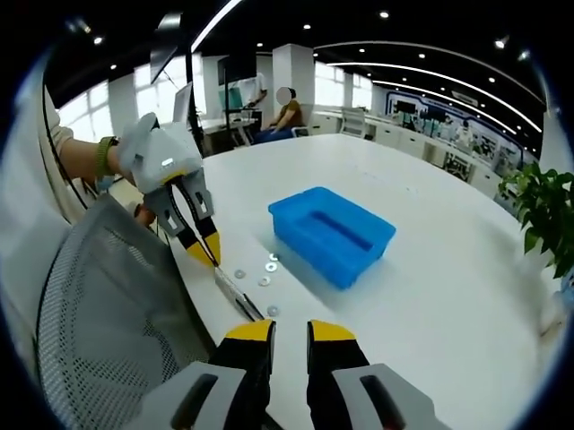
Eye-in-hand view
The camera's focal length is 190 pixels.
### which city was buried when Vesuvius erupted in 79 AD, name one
Pompeii was buried by the eruption of Vesuvius in 79 AD.

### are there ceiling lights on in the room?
Yes, several ceiling lights are on.

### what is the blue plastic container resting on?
the white table

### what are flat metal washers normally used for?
spreading the load under a bolt or nut

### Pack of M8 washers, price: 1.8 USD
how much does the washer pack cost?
1.8 USD

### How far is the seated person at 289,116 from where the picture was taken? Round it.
Around 198 centimetres.

